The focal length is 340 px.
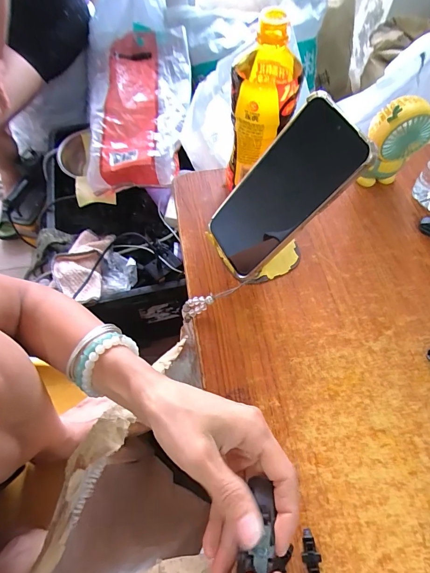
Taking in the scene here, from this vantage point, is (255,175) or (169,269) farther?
(169,269)

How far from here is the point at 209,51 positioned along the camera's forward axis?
2.768 feet

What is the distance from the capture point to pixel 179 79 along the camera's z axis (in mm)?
854

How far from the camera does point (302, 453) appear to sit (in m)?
0.297

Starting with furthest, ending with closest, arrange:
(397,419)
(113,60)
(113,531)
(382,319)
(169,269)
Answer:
(113,60) > (169,269) > (113,531) > (382,319) > (397,419)

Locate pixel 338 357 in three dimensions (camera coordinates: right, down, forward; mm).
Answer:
(125, 71, 339)

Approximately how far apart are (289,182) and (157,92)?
0.662 meters

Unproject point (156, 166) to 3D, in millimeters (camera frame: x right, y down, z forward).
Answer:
(-128, -262, 728)

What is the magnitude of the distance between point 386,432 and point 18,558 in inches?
15.49

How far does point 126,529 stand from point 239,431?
35.0 cm

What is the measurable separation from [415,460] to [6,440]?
338mm

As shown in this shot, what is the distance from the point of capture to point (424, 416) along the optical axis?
31.2 cm

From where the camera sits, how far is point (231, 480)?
0.654ft

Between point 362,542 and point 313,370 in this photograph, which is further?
point 313,370

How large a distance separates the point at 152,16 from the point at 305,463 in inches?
44.19

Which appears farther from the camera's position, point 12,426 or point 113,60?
point 113,60

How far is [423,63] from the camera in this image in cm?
57.1

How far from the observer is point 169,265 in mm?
725

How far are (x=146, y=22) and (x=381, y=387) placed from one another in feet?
3.697

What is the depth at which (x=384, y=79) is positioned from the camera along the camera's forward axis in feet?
1.861

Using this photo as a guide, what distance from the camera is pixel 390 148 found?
1.298 ft

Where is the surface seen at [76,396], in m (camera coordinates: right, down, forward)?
(-0.220, 0.175, 0.533)

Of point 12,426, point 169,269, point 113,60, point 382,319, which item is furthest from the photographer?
point 113,60
